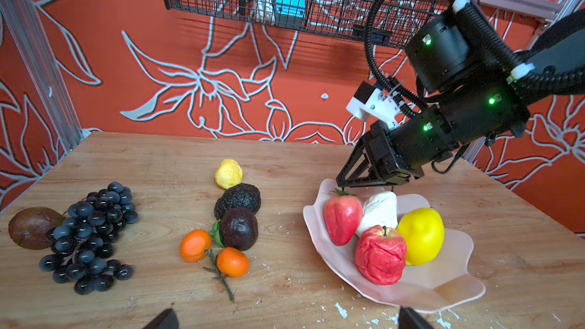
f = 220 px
Knock the yellow lemon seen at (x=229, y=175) into the red apple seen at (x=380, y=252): which way does the red apple go on camera, right or left?
1) right
2) left
Answer: 1)
Were the yellow lemon and the brown fruit seen at (x=33, y=223) swapped, would the camera then see the brown fruit seen at (x=33, y=223) to the right or left of the yellow lemon?
1) right
2) left
Answer: 1)
If both were identical tools, which would look smaller to this wrist camera, the yellow lemon or the red apple?
1) the yellow lemon
2) the red apple
Answer: 1)
If someone looks at this photo as it is, which side, right or left, should they search for the pale pink fruit bowl seen at (x=436, y=286)?
1) left
2) right
Answer: 2)
If the image were rotated 180 degrees, which side of the brown fruit seen at (x=33, y=223) would the red apple be on, right or left?
1) right
2) left
Answer: 2)
